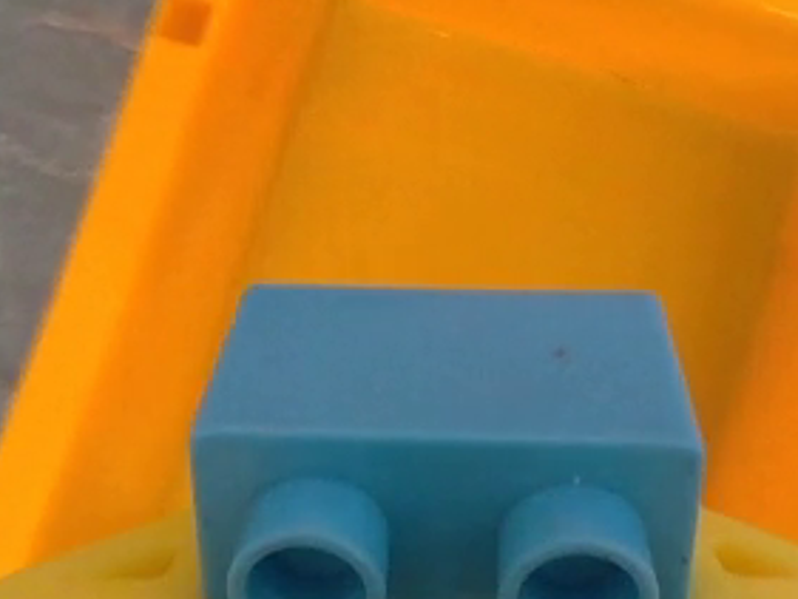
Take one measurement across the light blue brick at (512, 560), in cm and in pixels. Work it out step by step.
Physical size ~ 3.0 cm
Edges: (203, 560), (688, 560)
Size in the image = 688 - 203 = 485 px
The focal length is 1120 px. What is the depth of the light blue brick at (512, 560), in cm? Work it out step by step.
Distance from the camera = focal length * physical size / size in the image = 1120 * 3.0 / 485 = 6.9 cm
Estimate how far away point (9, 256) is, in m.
0.225
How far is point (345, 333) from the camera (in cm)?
7.4
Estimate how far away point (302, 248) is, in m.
0.221
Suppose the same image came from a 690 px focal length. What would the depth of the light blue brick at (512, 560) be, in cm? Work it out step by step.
Distance from the camera = focal length * physical size / size in the image = 690 * 3.0 / 485 = 4.3 cm
